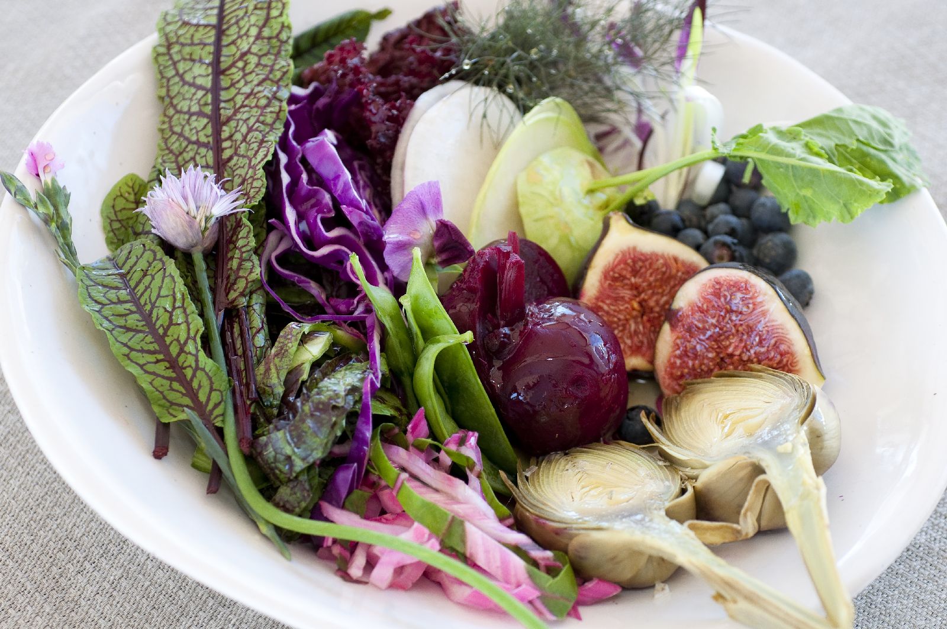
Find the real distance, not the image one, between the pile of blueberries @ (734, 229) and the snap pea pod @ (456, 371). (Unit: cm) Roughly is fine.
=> 12 centimeters
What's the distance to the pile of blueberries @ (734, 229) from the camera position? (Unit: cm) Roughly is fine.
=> 38 centimeters
